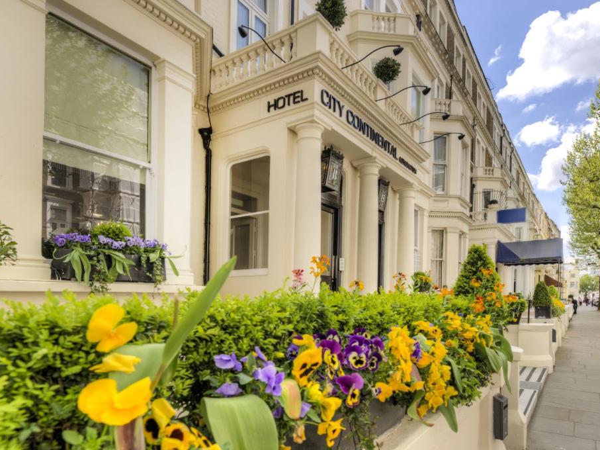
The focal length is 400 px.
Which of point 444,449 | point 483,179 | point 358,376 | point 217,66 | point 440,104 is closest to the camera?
point 358,376

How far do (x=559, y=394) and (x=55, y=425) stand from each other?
822 centimetres

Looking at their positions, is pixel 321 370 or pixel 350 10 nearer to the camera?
pixel 321 370

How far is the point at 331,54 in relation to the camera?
7051mm

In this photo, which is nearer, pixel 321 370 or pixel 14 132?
pixel 321 370

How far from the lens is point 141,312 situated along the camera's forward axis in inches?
53.9

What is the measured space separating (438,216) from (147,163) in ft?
44.5

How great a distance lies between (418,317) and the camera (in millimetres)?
2819

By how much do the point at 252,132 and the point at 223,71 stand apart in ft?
4.37

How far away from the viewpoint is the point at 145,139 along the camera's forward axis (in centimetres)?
493

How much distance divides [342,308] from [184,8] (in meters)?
4.59

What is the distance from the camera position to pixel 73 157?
4.21m

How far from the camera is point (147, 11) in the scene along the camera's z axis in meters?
4.72

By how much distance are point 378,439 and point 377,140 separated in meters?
7.19

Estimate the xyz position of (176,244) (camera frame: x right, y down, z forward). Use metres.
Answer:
(-1.51, 0.24, 4.91)

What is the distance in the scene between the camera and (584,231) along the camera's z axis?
23650mm

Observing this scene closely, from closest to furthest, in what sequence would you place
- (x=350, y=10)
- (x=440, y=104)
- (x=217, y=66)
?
(x=217, y=66)
(x=350, y=10)
(x=440, y=104)

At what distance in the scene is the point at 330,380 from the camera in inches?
67.9

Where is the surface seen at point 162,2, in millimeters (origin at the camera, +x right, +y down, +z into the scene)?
(-1635, -2647, 4767)

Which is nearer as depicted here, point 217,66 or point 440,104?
point 217,66

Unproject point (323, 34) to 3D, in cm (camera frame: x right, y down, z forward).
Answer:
(39, -315, 659)

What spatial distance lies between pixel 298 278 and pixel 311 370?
149 inches

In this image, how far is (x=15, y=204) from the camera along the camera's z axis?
3454 mm
